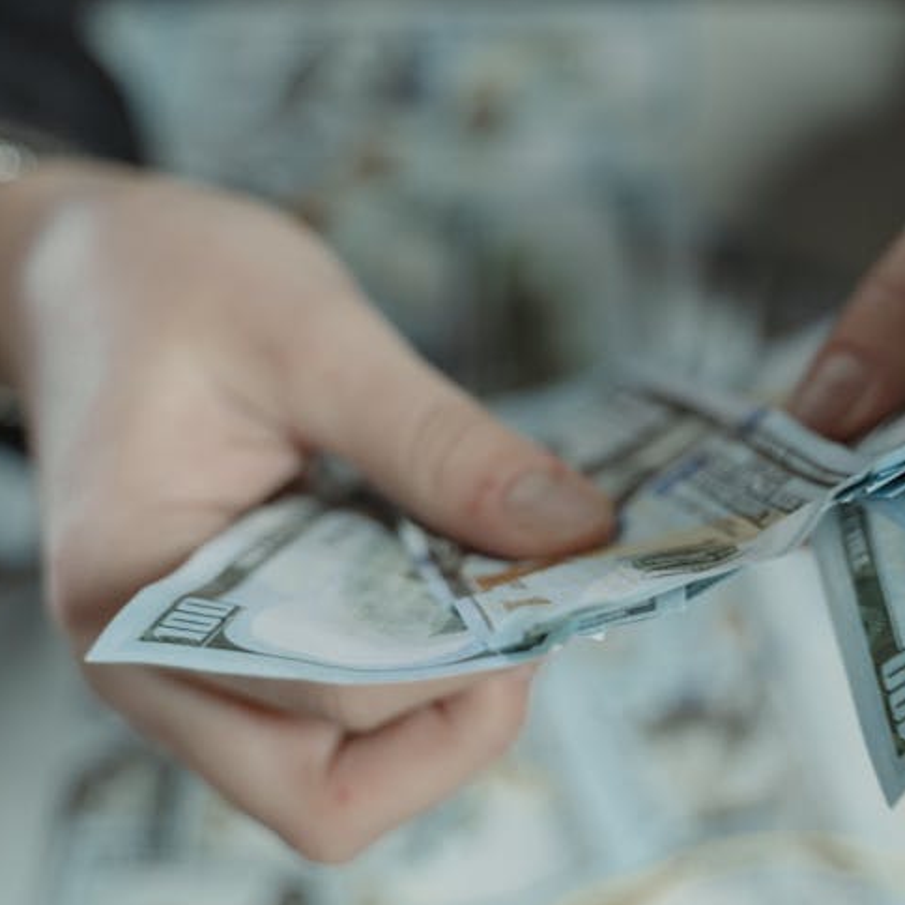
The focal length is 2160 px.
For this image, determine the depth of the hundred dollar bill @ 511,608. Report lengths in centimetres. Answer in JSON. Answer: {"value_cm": 28.7}
